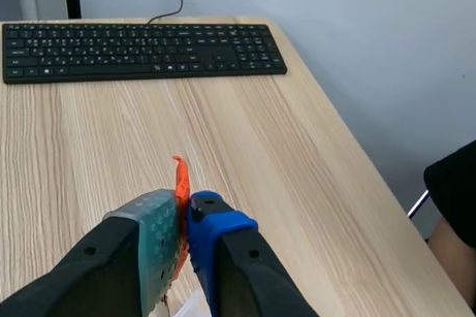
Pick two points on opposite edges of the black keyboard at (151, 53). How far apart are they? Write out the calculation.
True size ≈ 40.9 cm
Endpoints: (3, 53), (279, 53)
Size in pixels = 279 - 3 = 276 px
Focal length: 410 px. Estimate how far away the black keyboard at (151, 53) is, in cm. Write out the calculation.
Depth = focal length · true size / size in pixels = 410 · 40.9 / 276 = 60.8 cm
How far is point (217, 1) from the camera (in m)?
0.758
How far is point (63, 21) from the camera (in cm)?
60.9
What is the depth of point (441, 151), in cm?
80.9
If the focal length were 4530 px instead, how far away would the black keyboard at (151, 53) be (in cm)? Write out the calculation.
Depth = focal length · true size / size in pixels = 4530 · 40.9 / 276 = 671.3 cm
